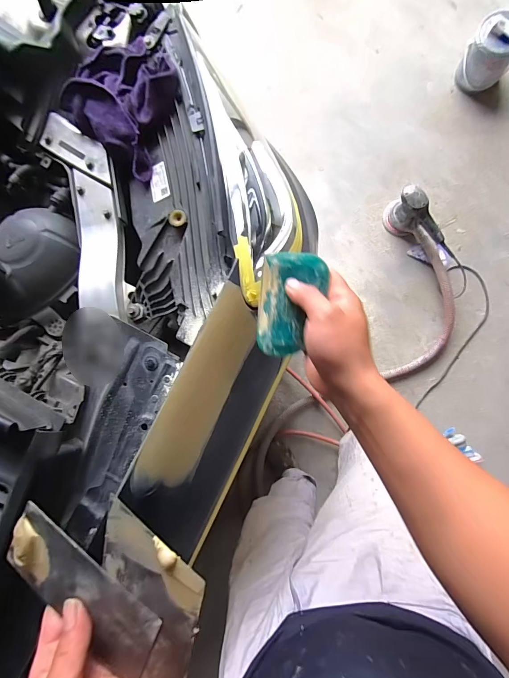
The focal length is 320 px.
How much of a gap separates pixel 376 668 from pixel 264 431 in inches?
37.69

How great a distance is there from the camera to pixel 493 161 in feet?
3.822

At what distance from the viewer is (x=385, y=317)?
3.964 feet

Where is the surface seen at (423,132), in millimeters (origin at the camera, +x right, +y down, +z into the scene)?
(655, -800, 1239)

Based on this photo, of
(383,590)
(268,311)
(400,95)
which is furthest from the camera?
(400,95)

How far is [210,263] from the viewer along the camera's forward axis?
1.422 feet

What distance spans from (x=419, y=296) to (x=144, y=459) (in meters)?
1.151

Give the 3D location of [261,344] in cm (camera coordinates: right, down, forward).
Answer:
(0.7, 0.6, 32.0)

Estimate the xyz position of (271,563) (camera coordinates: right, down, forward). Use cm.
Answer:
(3.2, 41.3, 58.8)

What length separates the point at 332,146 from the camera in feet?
4.168

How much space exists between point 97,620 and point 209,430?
0.695 feet

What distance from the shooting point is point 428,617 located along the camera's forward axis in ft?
1.259

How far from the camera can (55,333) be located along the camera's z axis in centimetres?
54.5

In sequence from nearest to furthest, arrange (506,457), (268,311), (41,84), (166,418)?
(268,311) → (166,418) → (41,84) → (506,457)

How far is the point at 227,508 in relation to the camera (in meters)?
1.209

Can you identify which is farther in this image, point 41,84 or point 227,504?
point 227,504

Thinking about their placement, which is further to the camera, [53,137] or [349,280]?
[349,280]

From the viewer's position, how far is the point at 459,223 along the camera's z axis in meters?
1.189

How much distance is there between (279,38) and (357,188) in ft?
2.404

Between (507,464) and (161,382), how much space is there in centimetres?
128.6

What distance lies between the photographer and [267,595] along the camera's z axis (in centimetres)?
51.6

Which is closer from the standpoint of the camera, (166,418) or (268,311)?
(268,311)

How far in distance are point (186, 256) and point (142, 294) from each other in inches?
3.29
